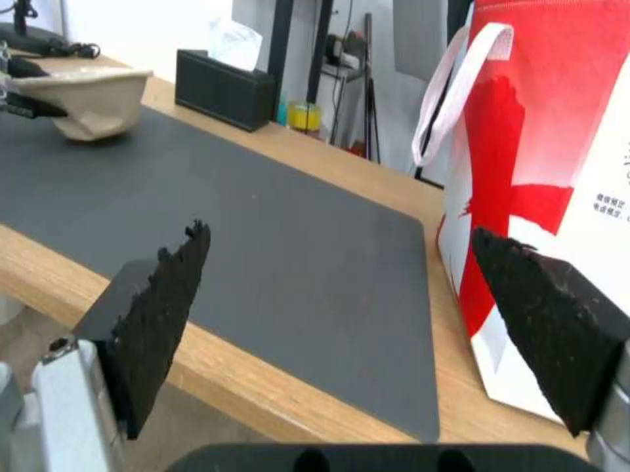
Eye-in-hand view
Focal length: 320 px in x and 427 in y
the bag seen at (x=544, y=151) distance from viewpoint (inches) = 10
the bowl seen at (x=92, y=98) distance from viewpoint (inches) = 18
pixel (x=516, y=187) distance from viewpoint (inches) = 11
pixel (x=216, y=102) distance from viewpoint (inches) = 29
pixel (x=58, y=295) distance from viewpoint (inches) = 11
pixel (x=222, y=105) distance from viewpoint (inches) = 29
